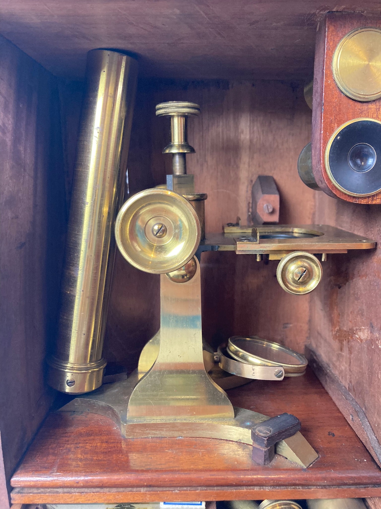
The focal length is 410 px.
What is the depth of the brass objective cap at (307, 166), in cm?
27.4
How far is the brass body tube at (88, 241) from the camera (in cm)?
25.9
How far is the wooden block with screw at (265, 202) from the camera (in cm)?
31.3
